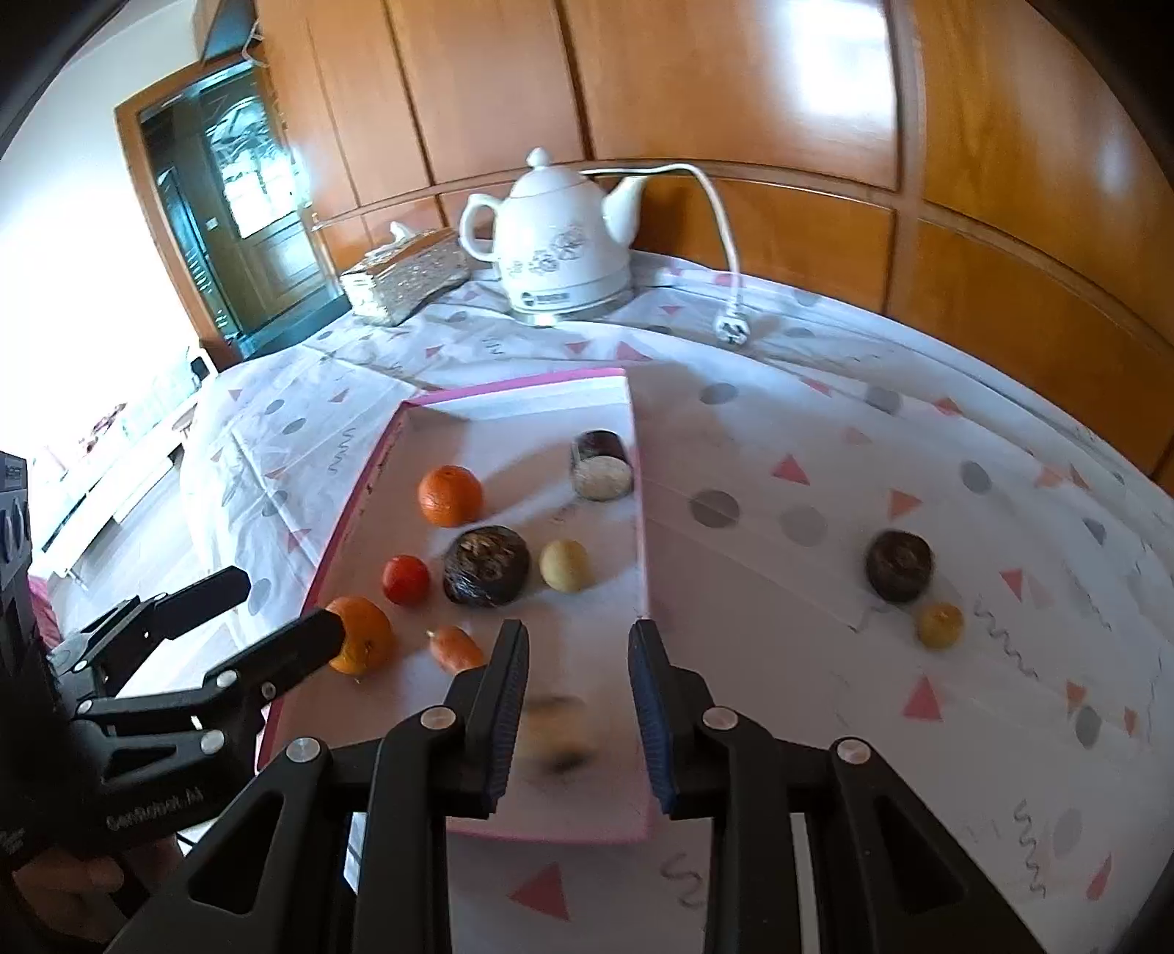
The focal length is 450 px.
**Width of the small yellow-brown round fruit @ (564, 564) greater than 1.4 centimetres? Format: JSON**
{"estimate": true}

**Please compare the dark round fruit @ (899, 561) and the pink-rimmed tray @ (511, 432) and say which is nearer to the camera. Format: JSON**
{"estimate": "dark round fruit"}

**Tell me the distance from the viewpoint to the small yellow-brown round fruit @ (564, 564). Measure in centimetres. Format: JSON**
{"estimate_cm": 21.8}

